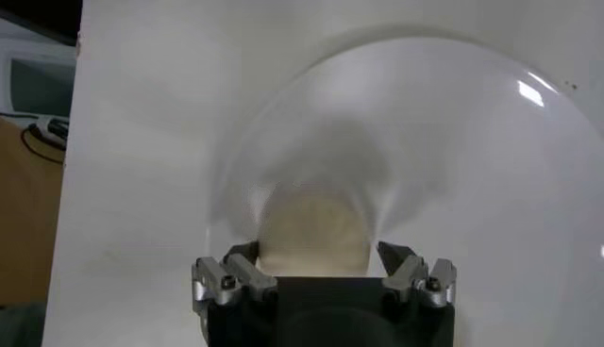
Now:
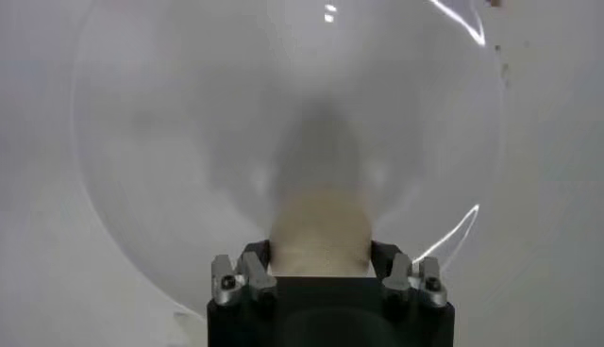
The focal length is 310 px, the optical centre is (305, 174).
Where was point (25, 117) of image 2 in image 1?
[156, 222]
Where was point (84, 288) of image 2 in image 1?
out of view
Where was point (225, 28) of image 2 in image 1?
[353, 155]
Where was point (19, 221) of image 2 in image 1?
[136, 321]
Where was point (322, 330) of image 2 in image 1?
on the gripper
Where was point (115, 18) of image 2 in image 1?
[257, 143]
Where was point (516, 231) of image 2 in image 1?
out of view
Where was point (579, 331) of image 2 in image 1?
out of view
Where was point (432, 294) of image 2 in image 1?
on the gripper
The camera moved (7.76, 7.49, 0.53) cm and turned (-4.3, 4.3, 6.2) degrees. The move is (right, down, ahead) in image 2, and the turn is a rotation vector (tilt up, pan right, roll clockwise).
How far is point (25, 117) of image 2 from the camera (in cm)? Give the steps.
Same point in image 1: (156, 222)
Lens distortion: small
Corrected for the turn = (156, 222) rotated by (4.3, -4.3, -6.2) degrees = (133, 217)
Parallax in x = 133 - 25 = 108 px
Pixels from centre = 133 - 305 = -172 px
Depth = (focal length · move right - pixels from centre · move ahead) / parallax = (310 · 7.76 - (-172) · 0.53) / 108 = (2405.6 - (-91.16)) / 108 = 2496.76 / 108 = 23.1 cm
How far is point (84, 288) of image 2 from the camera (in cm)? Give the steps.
Same point in image 1: out of view, so can't triangulate
Depth ≈ 23.6 cm
